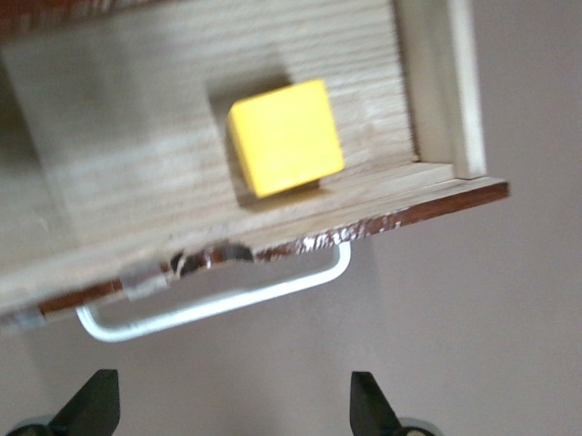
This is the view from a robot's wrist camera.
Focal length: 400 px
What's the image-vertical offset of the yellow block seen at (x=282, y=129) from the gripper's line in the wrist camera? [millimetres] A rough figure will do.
117 millimetres up.

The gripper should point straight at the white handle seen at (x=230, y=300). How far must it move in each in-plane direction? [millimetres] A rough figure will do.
9 millimetres to the left; 16 millimetres up.

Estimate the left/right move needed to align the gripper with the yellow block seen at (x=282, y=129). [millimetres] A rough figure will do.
22 millimetres to the right.

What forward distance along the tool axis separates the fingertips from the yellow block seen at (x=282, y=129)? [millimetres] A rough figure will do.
48 millimetres.

